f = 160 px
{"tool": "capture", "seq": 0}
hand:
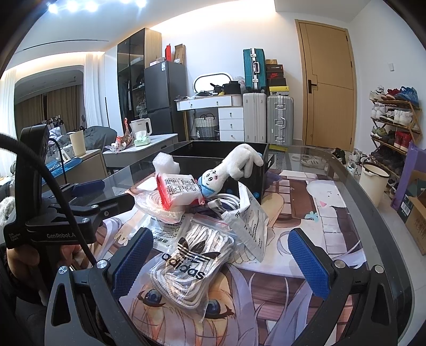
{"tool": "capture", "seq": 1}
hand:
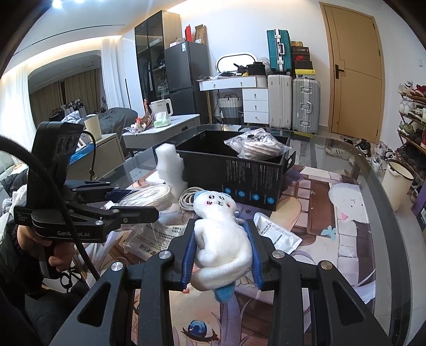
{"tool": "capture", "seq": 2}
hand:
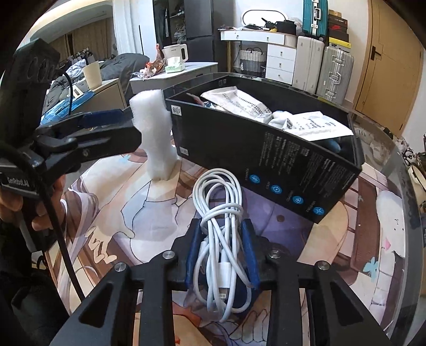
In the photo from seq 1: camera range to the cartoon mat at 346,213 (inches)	7.7
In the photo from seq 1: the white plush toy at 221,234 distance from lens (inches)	3.6
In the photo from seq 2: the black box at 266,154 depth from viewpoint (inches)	4.7
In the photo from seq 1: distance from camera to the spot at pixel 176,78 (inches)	82.0
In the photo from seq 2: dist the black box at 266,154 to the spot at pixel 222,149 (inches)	1.7
